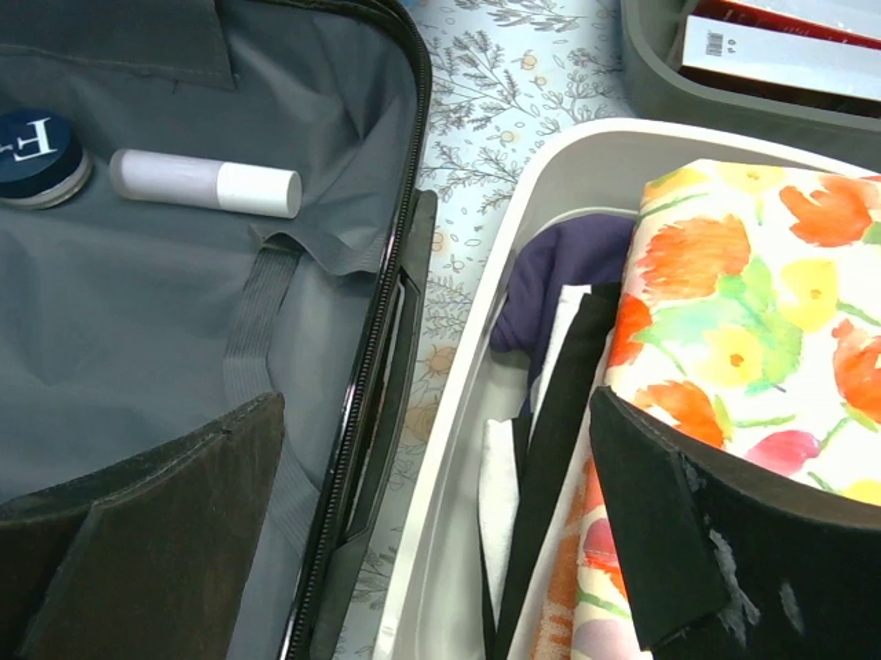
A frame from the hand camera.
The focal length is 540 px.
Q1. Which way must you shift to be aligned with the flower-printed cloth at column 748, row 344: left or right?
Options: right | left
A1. right

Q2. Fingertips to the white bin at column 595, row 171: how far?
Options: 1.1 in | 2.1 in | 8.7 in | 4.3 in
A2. 8.7 in

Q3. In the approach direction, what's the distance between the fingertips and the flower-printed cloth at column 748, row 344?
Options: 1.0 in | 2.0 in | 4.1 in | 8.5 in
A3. 2.0 in

